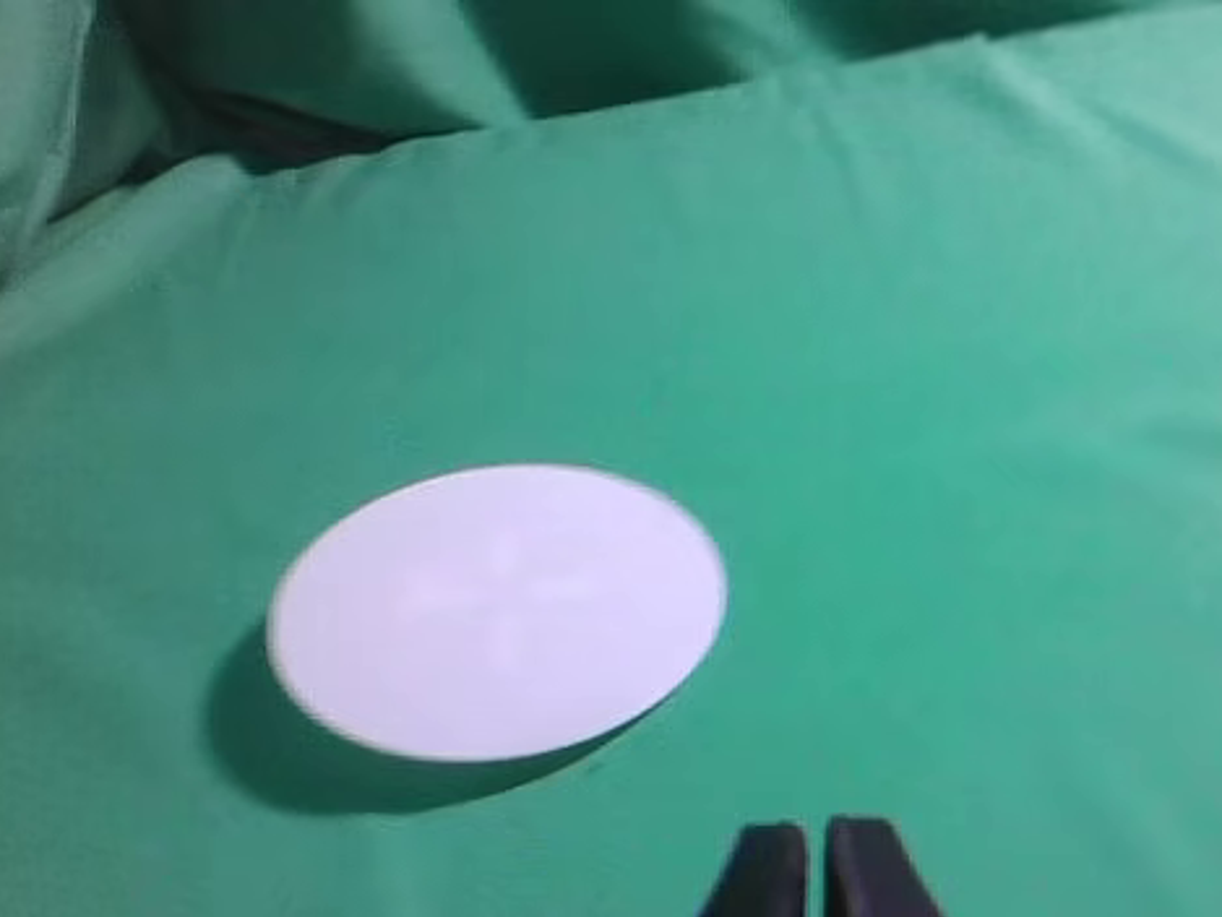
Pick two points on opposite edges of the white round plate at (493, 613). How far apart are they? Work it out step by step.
Physical size ≈ 12.1 cm
Edges: (269, 614), (723, 614)
Size in pixels = 723 - 269 = 454 px
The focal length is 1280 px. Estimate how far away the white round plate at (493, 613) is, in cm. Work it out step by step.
Depth = focal length × physical size / size in pixels = 1280 × 12.1 / 454 = 34.1 cm
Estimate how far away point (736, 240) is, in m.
0.533
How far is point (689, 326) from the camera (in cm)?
48.0
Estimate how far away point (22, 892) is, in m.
0.297
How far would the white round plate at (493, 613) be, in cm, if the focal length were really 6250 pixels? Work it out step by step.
Depth = focal length × physical size / size in pixels = 6250 × 12.1 / 454 = 166.6 cm
